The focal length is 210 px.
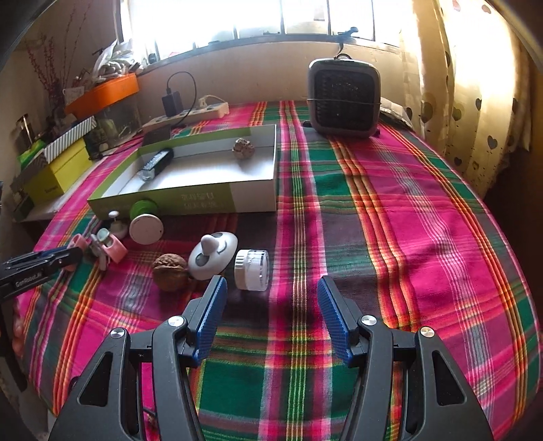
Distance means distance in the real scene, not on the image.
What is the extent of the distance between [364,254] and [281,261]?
0.066 meters

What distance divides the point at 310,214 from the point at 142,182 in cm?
24.4

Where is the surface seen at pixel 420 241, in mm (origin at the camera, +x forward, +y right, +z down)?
(152, 135, 12)

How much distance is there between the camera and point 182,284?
13.7 centimetres

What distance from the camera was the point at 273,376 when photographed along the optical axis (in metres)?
0.098

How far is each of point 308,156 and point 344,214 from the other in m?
0.119

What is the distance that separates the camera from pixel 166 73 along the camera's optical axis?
0.486 meters

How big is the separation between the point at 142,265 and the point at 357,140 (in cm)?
33.8

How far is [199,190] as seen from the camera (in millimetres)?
177

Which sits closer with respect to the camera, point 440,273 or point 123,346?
point 123,346

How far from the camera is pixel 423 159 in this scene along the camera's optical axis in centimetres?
25.6

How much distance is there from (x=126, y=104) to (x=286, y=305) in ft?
2.508

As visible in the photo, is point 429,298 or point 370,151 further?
point 370,151

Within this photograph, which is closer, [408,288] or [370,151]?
[408,288]

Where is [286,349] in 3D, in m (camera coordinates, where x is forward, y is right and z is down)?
(0.110, 0.010, 0.073)

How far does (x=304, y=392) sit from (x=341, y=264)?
9.4 cm

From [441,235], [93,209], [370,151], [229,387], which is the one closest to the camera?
[229,387]

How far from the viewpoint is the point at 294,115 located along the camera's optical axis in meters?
0.415

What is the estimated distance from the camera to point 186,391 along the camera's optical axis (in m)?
0.045

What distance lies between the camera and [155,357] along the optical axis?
0.174ft

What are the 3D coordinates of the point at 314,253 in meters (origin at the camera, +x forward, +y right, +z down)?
(0.158, 0.034, 0.020)

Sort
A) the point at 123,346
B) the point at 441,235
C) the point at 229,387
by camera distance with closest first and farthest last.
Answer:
the point at 123,346 → the point at 229,387 → the point at 441,235

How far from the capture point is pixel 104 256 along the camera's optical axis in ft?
0.524
